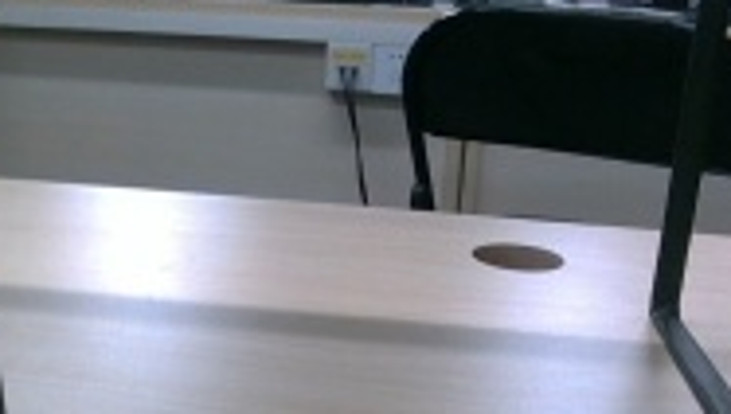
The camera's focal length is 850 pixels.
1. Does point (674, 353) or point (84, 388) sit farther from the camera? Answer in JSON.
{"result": "point (674, 353)"}
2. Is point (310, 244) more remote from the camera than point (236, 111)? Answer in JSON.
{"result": false}
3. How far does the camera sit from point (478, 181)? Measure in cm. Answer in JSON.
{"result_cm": 151.9}
